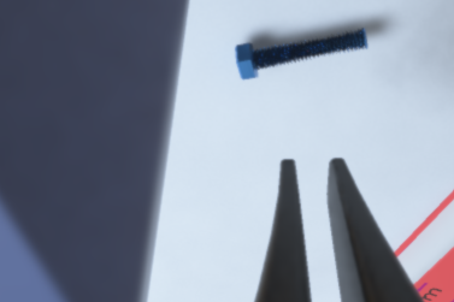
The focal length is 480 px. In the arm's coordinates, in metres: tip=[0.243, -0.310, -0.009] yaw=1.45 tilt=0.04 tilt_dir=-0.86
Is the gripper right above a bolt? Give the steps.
Bolt: pixel (295, 52)
Spot straight below the gripper: (303, 89)
Error right in the image ≈ -0.003 m
Error up in the image ≈ 0.016 m
Image right, in the arm's axes = (cos(yaw), sin(yaw)) = (cos(1.45), sin(1.45)) = (0.121, 0.993)
Image up, in the arm's axes = (-sin(yaw), cos(yaw)) = (-0.993, 0.121)
Move = error right · image right + error up · image up = -0.003 · (0.121, 0.993) + 0.016 · (-0.993, 0.121) = (-0.016, -0.001) m
Goal = tip + move = (0.243, -0.310) + (-0.016, -0.001) = (0.227, -0.311) m
Distance to move = √((-0.016)² + (-0.001)²) = 0.016 m
Lined up (within 0.02 m)? 0.016 < 0.02, so yes
